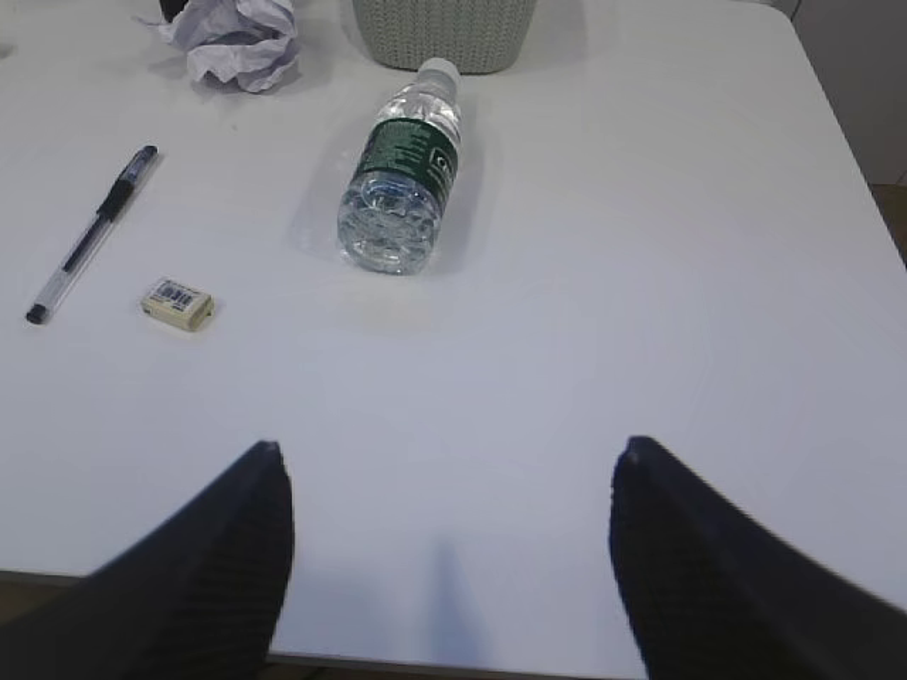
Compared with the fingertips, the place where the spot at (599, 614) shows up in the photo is lower.
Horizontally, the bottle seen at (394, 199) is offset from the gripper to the left.
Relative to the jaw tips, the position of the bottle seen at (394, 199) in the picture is higher.
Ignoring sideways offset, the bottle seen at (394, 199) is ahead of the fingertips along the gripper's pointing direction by 287 millimeters.
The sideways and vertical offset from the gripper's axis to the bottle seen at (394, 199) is 26 millimeters to the left and 31 millimeters down.
